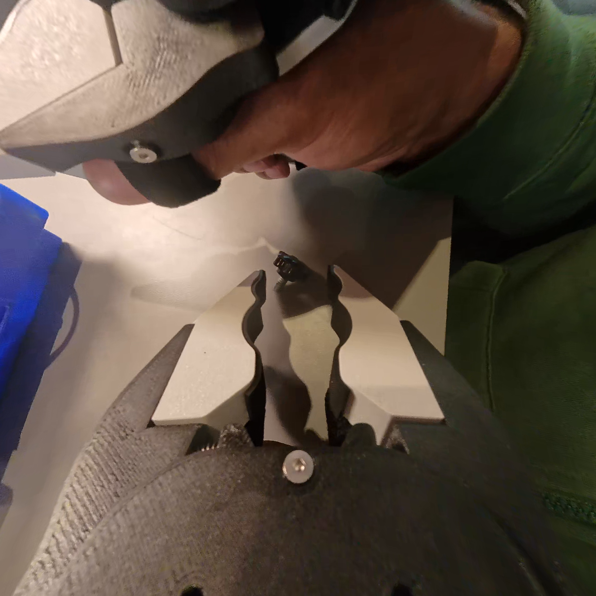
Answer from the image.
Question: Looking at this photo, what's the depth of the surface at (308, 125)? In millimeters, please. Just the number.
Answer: 77

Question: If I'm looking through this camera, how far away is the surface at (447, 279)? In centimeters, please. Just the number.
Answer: 14.3

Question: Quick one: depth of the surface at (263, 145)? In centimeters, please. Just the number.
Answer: 8.0

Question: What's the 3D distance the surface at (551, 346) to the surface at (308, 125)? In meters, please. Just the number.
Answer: 0.157

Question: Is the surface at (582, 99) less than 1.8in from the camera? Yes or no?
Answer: no

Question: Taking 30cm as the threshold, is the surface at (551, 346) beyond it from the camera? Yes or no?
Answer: no

